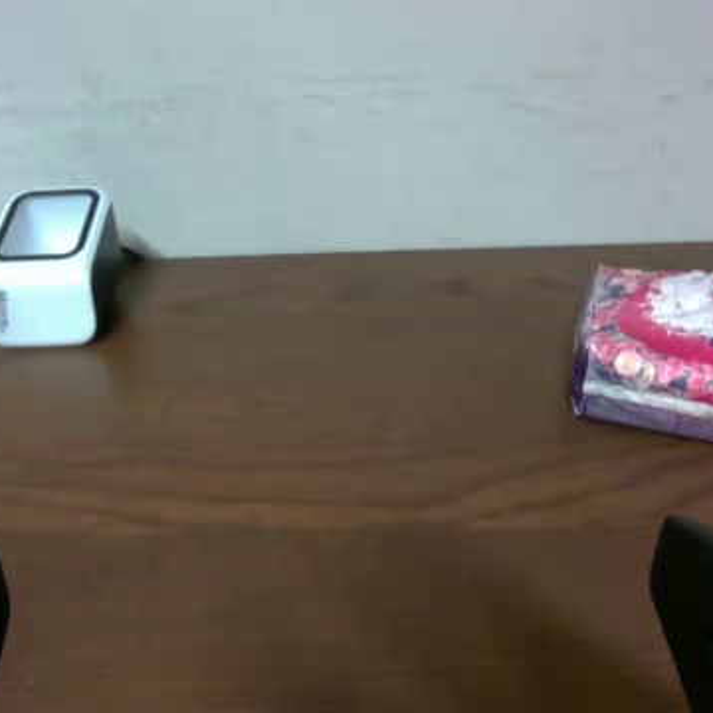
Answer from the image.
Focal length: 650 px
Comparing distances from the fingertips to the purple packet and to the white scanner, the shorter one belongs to the purple packet.
